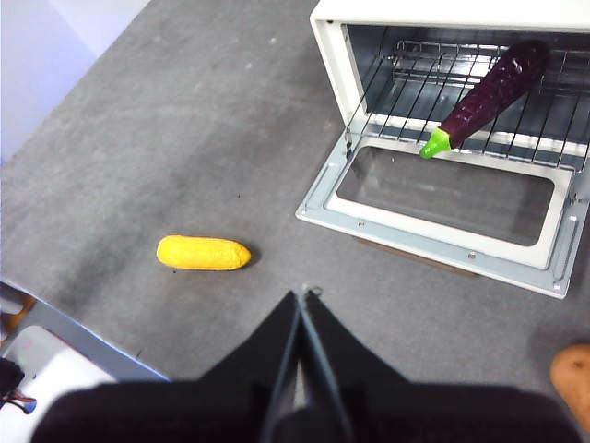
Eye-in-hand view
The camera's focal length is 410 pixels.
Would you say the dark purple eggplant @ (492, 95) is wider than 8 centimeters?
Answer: no
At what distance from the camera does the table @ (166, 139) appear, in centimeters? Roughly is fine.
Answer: about 72 centimeters
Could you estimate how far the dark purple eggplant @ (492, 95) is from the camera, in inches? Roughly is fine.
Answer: about 16 inches
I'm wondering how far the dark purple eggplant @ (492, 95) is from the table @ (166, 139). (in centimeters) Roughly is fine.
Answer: about 52 centimeters
